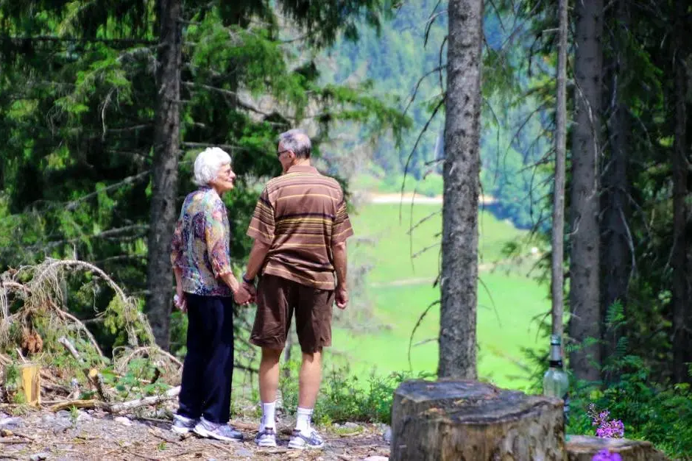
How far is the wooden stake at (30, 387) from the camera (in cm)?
1372.7
